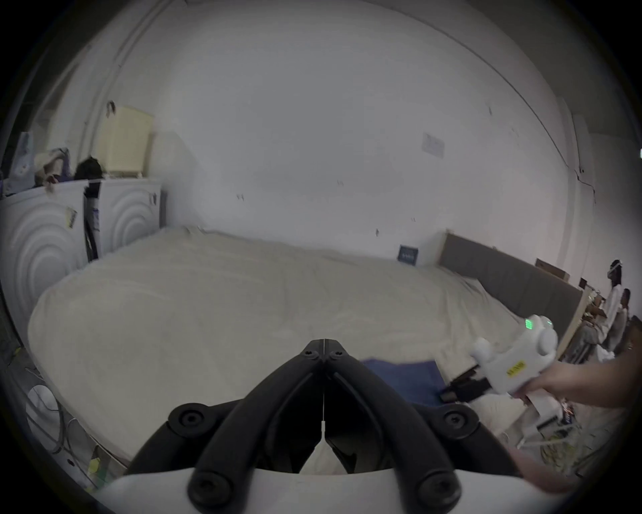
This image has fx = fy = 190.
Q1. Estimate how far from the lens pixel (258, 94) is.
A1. It's about 94.6 cm away.

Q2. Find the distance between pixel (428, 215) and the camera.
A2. 132.2 cm from the camera.

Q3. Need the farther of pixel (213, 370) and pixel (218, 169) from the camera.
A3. Looks like pixel (218, 169).

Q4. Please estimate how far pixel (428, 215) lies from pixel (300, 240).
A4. approx 100.4 cm

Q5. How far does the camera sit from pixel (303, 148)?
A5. Around 110.7 cm.

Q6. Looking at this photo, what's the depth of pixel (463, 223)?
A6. 136.6 cm from the camera.

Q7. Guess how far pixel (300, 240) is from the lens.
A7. Maybe 128.3 cm.

